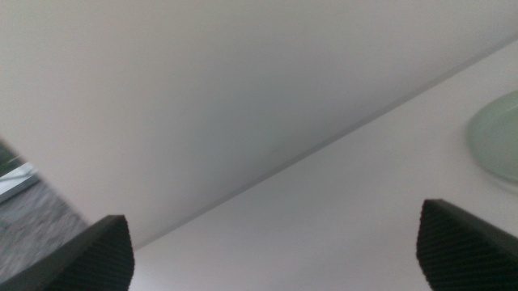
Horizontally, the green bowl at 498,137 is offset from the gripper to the right.
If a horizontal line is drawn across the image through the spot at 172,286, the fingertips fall above it.
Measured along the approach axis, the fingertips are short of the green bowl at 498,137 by 0.315 m.
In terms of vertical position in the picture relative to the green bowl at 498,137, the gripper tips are further down.
